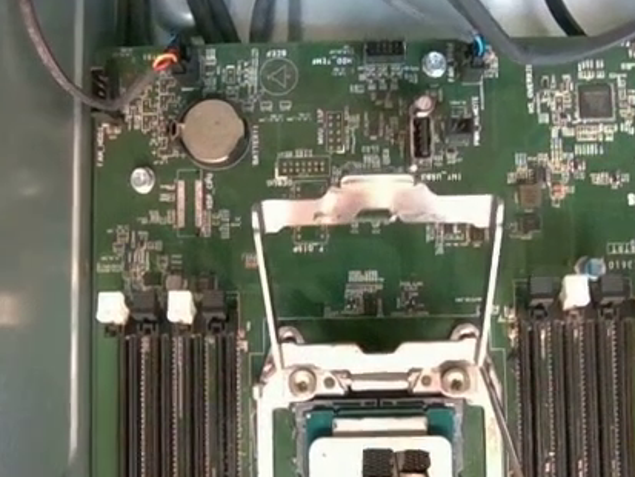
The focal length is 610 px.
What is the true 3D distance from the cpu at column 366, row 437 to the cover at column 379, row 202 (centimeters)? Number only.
6.9
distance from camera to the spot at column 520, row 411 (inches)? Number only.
7.2
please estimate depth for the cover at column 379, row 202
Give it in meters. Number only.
0.184
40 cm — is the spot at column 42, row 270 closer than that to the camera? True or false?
true
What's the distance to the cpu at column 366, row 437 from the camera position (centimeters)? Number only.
17.7
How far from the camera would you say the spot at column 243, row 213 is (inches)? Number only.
7.7
